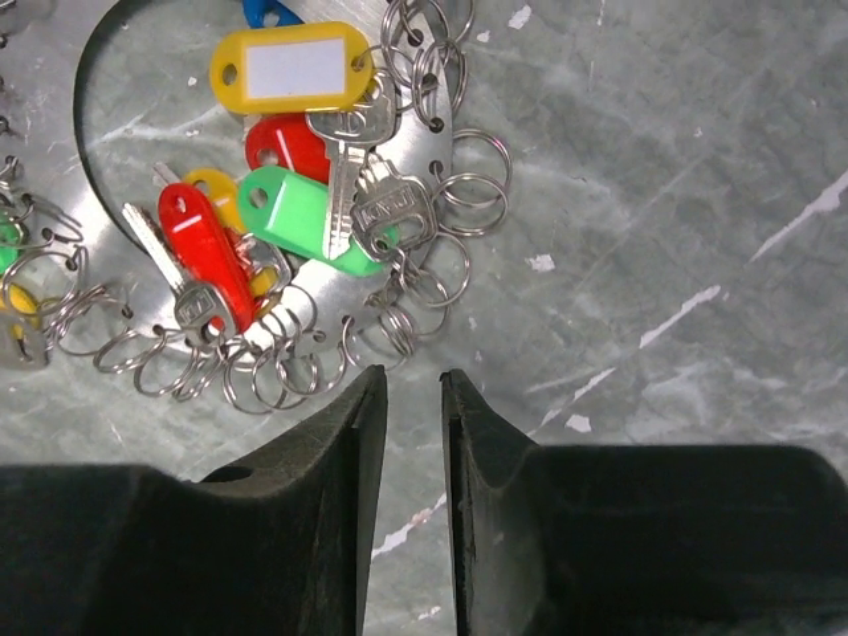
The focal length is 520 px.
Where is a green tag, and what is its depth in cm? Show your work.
Position in the image: (281, 204)
Opposite edges: (300, 255), (327, 189)
Size in the image = √((327 - 300)² + (255 - 189)²) = 71 px
Real size ≈ 2.2 cm
Distance = focal length · real size / size in the image = 520 · 2.2 / 71 = 16.1 cm
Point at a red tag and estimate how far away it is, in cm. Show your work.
Position in the image: (281, 139)
Opposite edges: (248, 135), (325, 151)
Size in the image = √((325 - 248)² + (151 - 135)²) = 79 px
Real size ≈ 2.3 cm
Distance = focal length · real size / size in the image = 520 · 2.3 / 79 = 15.1 cm
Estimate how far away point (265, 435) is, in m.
0.188
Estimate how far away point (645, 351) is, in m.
0.173
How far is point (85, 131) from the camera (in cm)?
15.8
